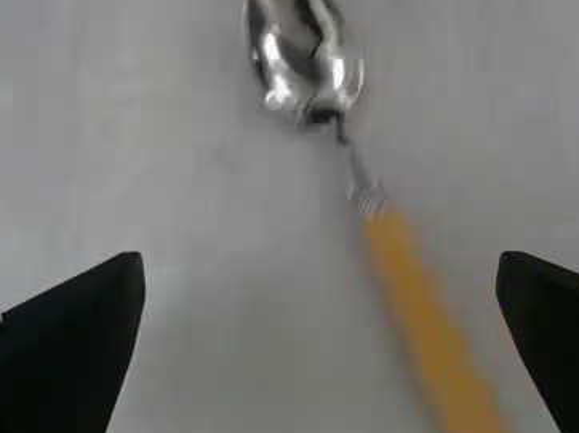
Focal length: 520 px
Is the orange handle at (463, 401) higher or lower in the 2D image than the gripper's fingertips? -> lower
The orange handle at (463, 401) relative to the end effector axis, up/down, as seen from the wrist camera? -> 8.5 centimeters down
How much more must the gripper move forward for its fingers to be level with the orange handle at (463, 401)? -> 5.5 centimeters
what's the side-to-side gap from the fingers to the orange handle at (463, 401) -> 6.0 centimeters right
